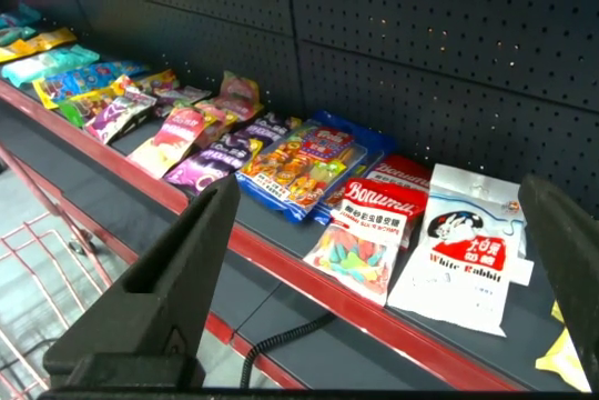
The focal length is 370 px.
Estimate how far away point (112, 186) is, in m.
1.222
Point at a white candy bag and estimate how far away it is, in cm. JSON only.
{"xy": [455, 278], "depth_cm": 44.8}
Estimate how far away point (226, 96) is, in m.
0.833
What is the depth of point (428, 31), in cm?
51.7
